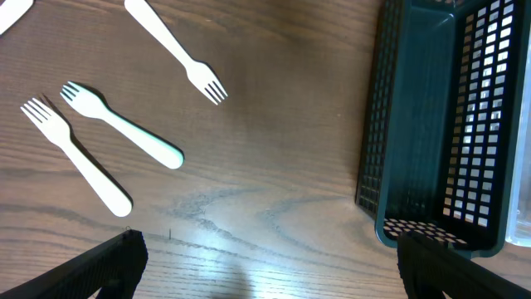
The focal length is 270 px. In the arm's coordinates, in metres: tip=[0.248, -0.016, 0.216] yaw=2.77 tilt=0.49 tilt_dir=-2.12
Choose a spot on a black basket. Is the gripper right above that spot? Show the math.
Black basket: pixel (446, 92)
Spot straight below the gripper: (248, 183)
Offset right in the picture ≈ 0.249 m
Offset up in the picture ≈ 0.114 m
Picture right, in the arm's axes = (cos(yaw), sin(yaw)) = (cos(2.77), sin(2.77)) = (-0.932, 0.363)
Picture up, in the arm's axes = (-sin(yaw), cos(yaw)) = (-0.363, -0.932)
Move = offset right × picture right + offset up × picture up = 0.249 × (-0.932, 0.363) + 0.114 × (-0.363, -0.932) = (-0.273, -0.016) m
New position = tip + move = (0.248, -0.016) + (-0.273, -0.016) = (-0.025, -0.032) m
Distance to move = √((-0.273)² + (-0.016)²) = 0.273 m
Lined up (within 0.02 m)? 0.273 ≥ 0.02, so no
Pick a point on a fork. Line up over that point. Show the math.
Fork: pixel (43, 116)
Spot straight below the gripper: (248, 183)
Offset right in the picture ≈ -0.232 m
Offset up in the picture ≈ 0.076 m
Picture right, in the arm's axes = (cos(yaw), sin(yaw)) = (cos(2.77), sin(2.77)) = (-0.932, 0.363)
Picture up, in the arm's axes = (-sin(yaw), cos(yaw)) = (-0.363, -0.932)
Move = offset right × picture right + offset up × picture up = -0.232 × (-0.932, 0.363) + 0.076 × (-0.363, -0.932) = (0.189, -0.155) m
New position = tip + move = (0.248, -0.016) + (0.189, -0.155) = (0.437, -0.171) m
Distance to move = √(0.189² + (-0.155)²) = 0.244 m
Lined up before moving (within 0.02 m)? 0.244 ≥ 0.02, so no
